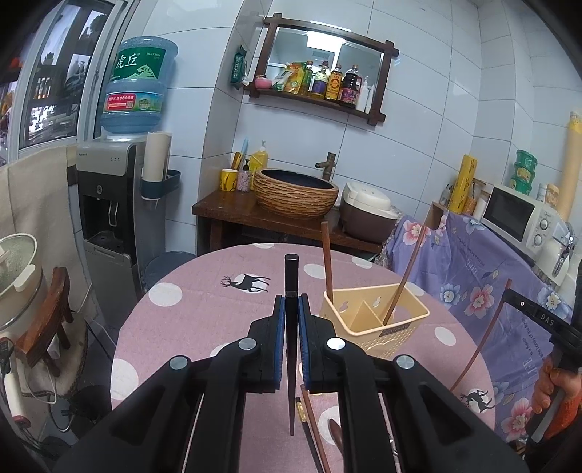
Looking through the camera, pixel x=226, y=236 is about 94.6cm away.
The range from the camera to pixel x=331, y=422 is 22.5cm.
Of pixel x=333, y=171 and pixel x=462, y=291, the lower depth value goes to pixel x=462, y=291.
